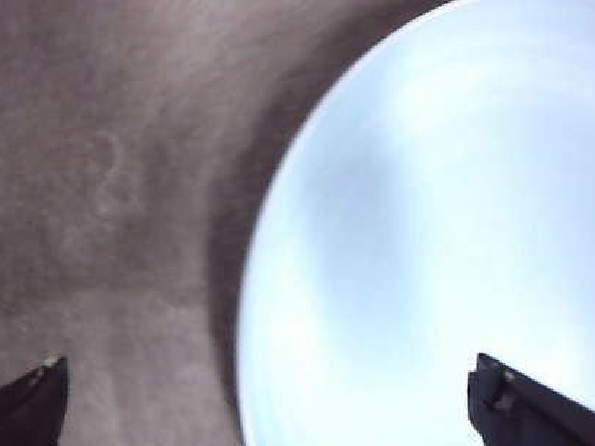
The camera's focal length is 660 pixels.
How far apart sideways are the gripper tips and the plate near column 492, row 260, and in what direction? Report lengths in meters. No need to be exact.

right: 0.07 m

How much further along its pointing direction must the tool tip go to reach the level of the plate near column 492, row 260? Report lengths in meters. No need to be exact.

0.07 m

